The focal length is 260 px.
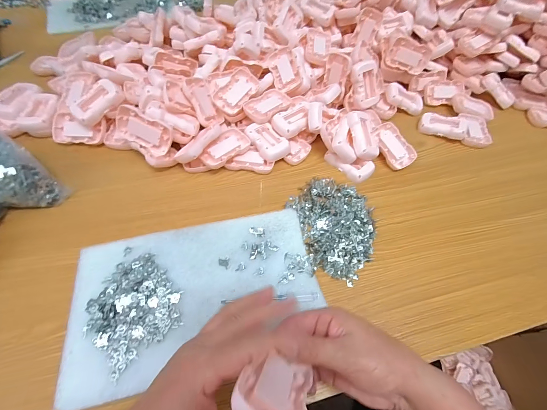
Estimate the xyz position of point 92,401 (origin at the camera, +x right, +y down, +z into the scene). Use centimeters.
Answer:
(-18.8, 20.5, 27.5)

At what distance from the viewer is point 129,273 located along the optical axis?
1.123ft

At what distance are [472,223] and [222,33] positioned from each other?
62.5 cm

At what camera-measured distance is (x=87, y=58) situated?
1.738 feet

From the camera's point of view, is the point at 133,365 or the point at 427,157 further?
the point at 427,157

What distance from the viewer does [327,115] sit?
0.484m

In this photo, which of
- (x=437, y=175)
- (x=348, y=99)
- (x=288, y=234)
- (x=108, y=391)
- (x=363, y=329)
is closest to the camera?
(x=363, y=329)

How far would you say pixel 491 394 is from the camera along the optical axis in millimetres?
873

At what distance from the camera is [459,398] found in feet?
0.732

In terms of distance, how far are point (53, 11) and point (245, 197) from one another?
82.3cm

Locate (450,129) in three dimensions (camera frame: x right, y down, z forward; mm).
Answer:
(354, -152, 528)

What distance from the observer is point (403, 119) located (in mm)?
598

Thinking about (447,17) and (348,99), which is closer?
(348,99)

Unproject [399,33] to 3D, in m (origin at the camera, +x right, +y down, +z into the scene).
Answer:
(0.281, -0.382, 0.590)

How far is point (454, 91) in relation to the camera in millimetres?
614

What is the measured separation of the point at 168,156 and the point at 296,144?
22.5 cm

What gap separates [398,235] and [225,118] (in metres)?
0.372

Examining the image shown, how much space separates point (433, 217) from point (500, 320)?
162 mm

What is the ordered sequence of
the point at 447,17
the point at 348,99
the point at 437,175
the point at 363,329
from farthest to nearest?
the point at 447,17
the point at 348,99
the point at 437,175
the point at 363,329

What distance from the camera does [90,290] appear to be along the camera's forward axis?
0.334 metres

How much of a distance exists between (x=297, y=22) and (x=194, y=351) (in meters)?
0.676

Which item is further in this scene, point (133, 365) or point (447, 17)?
point (447, 17)

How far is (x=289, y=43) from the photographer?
59.8cm
